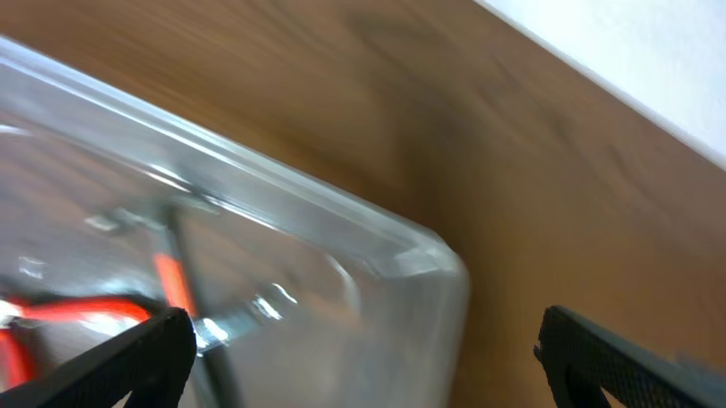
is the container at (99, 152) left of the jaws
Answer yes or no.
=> Yes.
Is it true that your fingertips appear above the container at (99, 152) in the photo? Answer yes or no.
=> No.
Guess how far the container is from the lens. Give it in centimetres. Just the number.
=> 24.2
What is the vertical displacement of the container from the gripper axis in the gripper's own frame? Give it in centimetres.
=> up by 0.1
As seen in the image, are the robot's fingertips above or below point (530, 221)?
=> Below.
